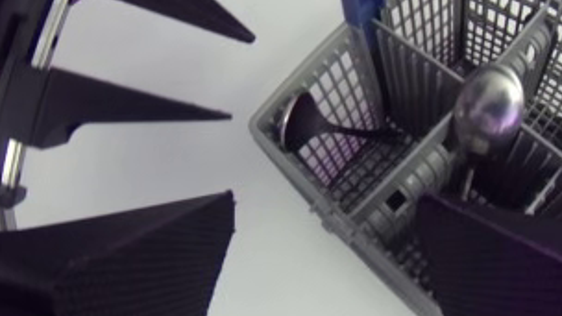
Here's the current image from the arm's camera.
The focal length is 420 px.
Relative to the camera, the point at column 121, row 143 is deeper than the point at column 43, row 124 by 222 millimetres.
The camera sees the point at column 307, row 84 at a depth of 193 millimetres.
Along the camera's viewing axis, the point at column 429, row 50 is 242 millimetres out.
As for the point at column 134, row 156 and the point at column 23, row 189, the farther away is the point at column 134, row 156.
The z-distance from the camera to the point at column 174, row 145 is 339 millimetres.
